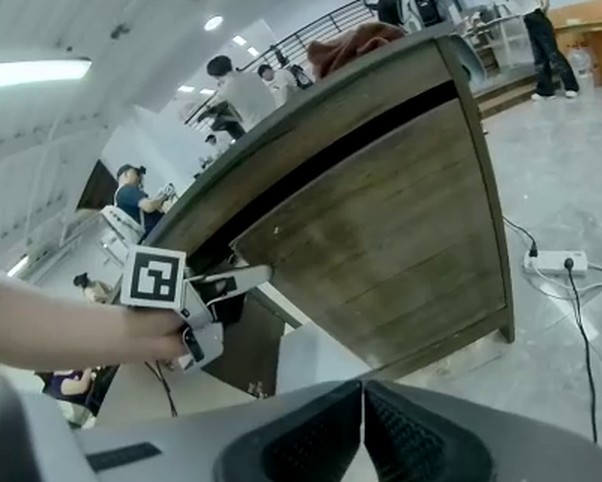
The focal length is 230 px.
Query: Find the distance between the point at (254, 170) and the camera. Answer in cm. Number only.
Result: 28.1
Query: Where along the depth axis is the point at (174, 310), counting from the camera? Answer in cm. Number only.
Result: 24.9
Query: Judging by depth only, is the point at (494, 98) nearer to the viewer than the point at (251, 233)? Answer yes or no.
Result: no
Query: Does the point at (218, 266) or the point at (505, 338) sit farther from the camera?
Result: point at (505, 338)
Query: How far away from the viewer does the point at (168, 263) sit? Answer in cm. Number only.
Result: 25.4
